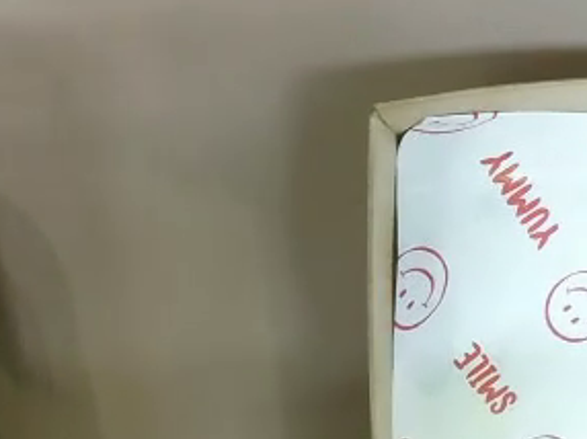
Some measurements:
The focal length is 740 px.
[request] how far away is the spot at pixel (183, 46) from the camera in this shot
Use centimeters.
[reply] 15cm
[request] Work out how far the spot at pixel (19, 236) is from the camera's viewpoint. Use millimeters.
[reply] 159mm
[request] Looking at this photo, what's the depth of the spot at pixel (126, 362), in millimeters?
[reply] 166mm
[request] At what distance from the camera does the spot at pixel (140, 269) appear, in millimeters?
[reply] 161mm
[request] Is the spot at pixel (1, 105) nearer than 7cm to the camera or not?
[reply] no
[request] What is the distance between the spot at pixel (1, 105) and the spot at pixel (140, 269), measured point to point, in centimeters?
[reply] 5cm
